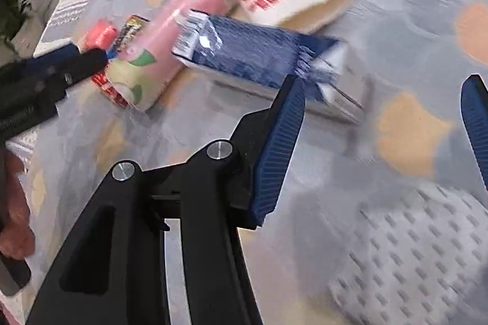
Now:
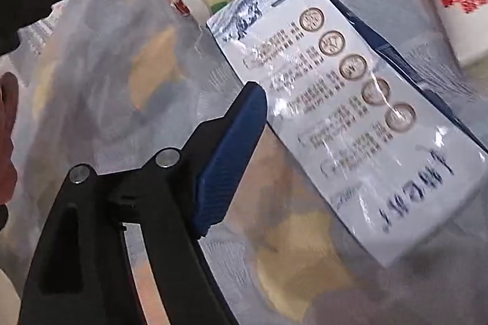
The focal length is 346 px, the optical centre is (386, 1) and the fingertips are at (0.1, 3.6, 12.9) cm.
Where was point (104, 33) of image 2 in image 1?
[72, 135]
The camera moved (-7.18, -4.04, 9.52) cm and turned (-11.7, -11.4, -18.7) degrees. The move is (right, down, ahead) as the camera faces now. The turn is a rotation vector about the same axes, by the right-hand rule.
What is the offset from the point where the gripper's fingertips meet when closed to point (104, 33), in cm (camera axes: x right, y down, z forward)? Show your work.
Match in image 1: (72, 135)
Lens distortion: too large to triangulate
Depth ≈ 20.1 cm
Right of the camera ≈ -22.0 cm
Down from the camera ≈ 2.5 cm
From the fingertips = (right, down, depth) - fingertips = (-22.0, 2.5, 20.1) - (0.1, 3.6, 12.9) = (-22.1, -1.1, 7.2) cm
Would the fingertips close on that exact spot? no
